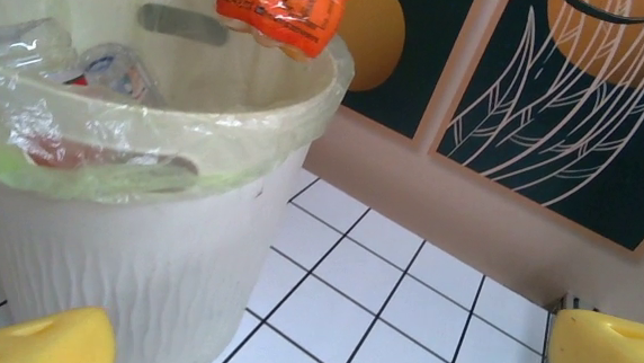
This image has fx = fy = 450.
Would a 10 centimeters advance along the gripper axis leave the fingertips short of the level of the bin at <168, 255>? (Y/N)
Y
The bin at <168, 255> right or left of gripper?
left
